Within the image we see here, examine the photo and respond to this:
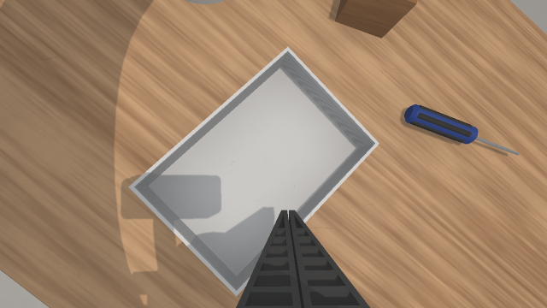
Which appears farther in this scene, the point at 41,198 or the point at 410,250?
the point at 410,250

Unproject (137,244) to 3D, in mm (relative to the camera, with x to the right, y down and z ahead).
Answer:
(-111, 74, 208)

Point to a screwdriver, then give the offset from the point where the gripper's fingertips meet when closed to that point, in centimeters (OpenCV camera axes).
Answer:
[445,126], offset (15.1, -7.0, 6.0)

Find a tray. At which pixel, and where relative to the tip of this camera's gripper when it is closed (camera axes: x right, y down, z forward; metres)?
[255,167], offset (-0.026, -0.032, 0.046)

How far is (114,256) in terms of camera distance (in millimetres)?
204

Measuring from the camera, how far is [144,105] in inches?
8.64

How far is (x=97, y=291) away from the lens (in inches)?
7.88

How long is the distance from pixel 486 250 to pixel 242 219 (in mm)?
243

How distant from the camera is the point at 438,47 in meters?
0.267

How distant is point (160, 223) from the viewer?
0.212 meters

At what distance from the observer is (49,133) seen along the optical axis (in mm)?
207

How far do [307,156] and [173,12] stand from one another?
0.179 m

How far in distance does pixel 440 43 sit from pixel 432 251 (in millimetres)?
213

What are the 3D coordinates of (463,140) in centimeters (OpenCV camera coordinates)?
(18.4, -1.3, 24.5)

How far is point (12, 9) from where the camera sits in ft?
0.696

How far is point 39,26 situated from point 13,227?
165mm

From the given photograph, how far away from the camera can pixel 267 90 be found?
0.233 m

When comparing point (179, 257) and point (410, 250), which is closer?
point (179, 257)
